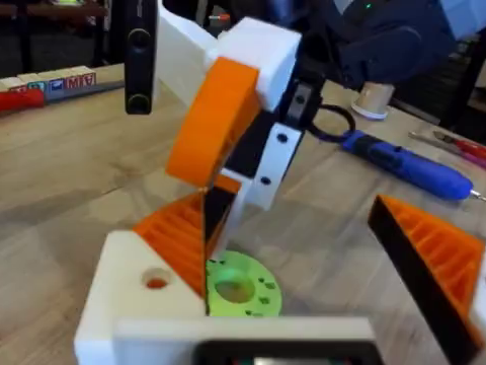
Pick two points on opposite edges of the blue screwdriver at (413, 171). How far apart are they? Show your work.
True size ≈ 4.4 cm
Edge pixels: (409, 181), (422, 156)
Size in pixels = √((422 − 409)² + (181 − 156)²) = 28 px
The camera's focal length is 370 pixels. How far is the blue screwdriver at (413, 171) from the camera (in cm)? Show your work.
Distance = focal length × true size ÷ size in pixels = 370 × 4.4 ÷ 28 = 58.1 cm
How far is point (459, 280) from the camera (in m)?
0.114
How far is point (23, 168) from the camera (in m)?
0.436
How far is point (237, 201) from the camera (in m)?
0.272
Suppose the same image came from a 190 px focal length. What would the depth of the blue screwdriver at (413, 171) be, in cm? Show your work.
Distance = focal length × true size ÷ size in pixels = 190 × 4.4 ÷ 28 = 29.9 cm
